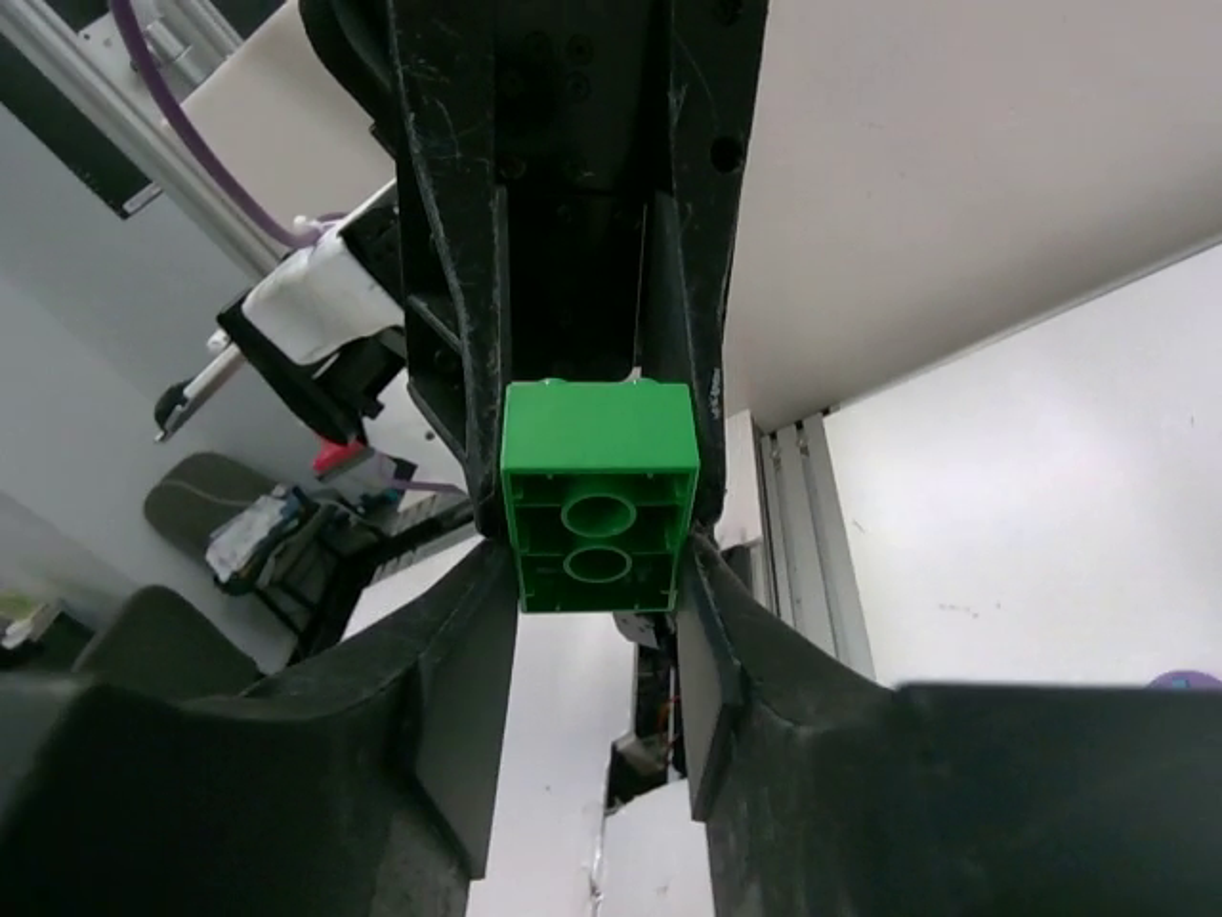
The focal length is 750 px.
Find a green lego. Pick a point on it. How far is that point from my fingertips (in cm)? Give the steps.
Where the fingertips would meet: pixel (598, 549), depth ≈ 14.9 cm
Green lego: pixel (600, 457), depth ≈ 12.0 cm
Ahead = object depth − fingertip depth = 12.0 − 14.9 = -2.9 cm
Right of the fingertips ≈ 0.1 cm
Down from the fingertips ≈ -1.8 cm
Distance = √(ahead² + right² + down²) = √((-2.9)² + 0.1² + (-1.8)²) = 3.4 cm
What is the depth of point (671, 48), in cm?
15.9
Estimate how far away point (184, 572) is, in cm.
261.9
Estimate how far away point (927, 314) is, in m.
0.716
